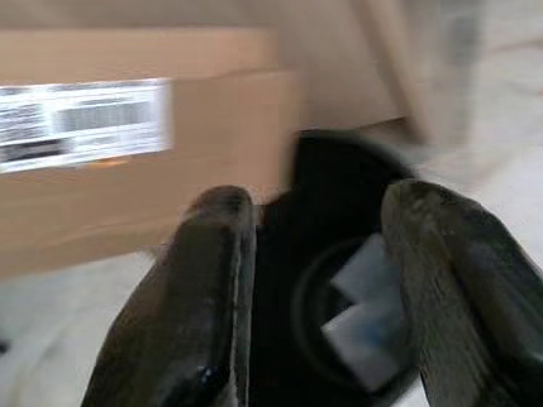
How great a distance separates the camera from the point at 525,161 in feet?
2.258

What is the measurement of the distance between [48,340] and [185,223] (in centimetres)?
100.3

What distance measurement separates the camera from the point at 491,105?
2.464 ft

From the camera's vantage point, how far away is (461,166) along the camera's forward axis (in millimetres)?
729

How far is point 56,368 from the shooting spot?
930mm

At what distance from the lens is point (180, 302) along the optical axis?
0.199 ft

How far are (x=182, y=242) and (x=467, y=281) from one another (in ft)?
0.123

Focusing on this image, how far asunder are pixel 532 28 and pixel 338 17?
436 mm

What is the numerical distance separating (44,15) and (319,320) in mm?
488

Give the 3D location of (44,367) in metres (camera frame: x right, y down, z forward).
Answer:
(-0.417, 0.301, 0.945)

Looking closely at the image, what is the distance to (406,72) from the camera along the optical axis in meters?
0.655

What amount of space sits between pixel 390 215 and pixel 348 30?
47.8cm

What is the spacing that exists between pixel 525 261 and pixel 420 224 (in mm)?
16

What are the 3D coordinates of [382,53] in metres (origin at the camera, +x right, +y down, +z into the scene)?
(0.125, -0.170, 0.576)

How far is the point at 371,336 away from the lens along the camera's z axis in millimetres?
641

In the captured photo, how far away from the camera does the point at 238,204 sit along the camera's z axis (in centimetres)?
8.0

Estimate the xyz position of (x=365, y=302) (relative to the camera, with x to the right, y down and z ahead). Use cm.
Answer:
(12.2, 13.0, 67.0)

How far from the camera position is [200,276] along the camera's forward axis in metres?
0.064
